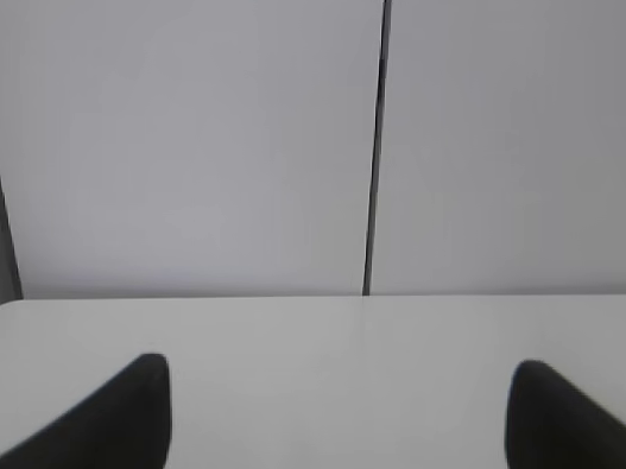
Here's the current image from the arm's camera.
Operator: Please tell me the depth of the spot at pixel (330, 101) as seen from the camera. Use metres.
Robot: roughly 0.565 metres
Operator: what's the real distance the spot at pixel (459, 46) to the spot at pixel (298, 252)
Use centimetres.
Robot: roughly 26.5 centimetres
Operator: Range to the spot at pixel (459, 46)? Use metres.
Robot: roughly 0.548 metres
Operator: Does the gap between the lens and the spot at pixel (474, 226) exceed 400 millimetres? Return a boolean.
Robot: true
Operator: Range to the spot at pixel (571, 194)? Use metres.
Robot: roughly 0.628 metres
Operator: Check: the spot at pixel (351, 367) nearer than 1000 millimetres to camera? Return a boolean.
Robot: true
